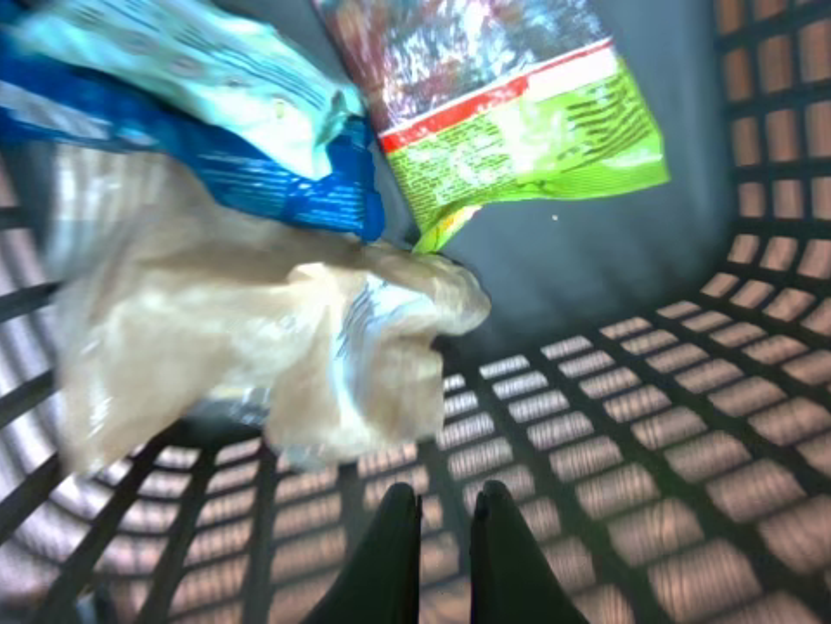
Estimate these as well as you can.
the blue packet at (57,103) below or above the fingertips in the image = above
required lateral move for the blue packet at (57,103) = left
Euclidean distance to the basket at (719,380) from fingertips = 7.5 in
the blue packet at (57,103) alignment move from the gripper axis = 6.2 in to the left, then 1.9 in up
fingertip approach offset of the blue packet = 6.8 in
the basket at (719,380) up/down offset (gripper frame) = 2.4 in down
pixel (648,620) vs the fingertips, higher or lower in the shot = lower
